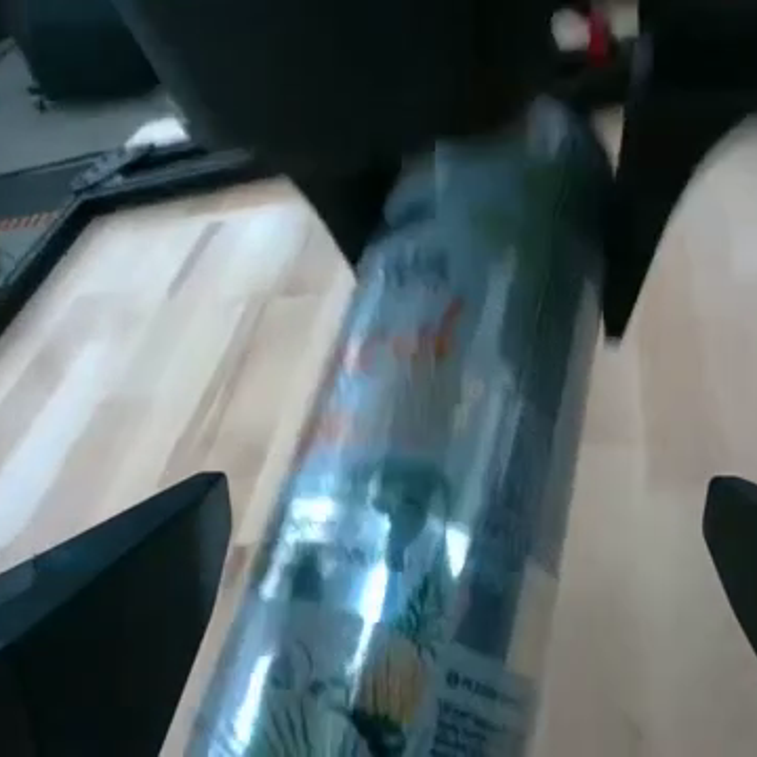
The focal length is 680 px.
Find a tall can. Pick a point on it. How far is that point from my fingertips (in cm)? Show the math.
Where the fingertips would meet: at (470, 503), depth ≈ 11.0 cm
Tall can: at (381, 659), depth ≈ 10.0 cm
Ahead = object depth - fingertip depth = 10.0 - 11.0 = -1.0 cm
Right of the fingertips ≈ -1.4 cm
Down from the fingertips ≈ 2.1 cm
Total distance = sqrt(ahead^2 + right^2 + down^2) = sqrt((-1.0)^2 + (-1.4)^2 + 2.1^2) = 2.7 cm
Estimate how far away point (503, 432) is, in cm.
12.2
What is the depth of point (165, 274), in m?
0.485
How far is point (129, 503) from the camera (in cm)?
33.8
